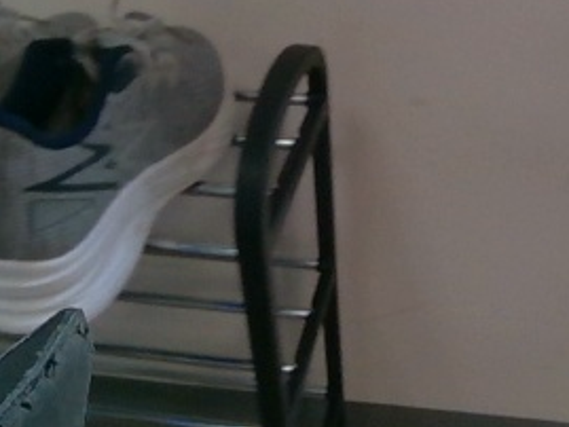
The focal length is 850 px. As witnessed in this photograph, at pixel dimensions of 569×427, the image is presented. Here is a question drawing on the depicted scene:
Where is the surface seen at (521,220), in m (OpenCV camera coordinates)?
(0.171, 0.005, 0.595)

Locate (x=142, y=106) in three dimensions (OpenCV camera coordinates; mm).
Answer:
(-67, -52, 409)

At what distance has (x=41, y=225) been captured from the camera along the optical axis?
397 mm

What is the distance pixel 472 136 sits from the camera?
0.56 metres

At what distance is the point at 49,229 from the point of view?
0.40 m

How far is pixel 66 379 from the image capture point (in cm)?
9.5

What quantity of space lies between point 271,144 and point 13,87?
0.417ft

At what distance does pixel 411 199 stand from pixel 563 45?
16.2 cm

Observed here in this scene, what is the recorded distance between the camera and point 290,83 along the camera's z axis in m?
0.41

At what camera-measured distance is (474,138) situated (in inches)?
21.89

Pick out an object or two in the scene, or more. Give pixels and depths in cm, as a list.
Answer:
- shoes [11,163]: 38.1 cm

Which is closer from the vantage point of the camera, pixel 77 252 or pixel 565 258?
pixel 77 252

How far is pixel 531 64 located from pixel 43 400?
1.552 feet

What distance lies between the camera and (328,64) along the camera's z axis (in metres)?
0.54

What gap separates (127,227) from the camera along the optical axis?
1.423ft

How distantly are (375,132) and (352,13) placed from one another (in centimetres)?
9.1

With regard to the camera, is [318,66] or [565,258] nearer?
[318,66]
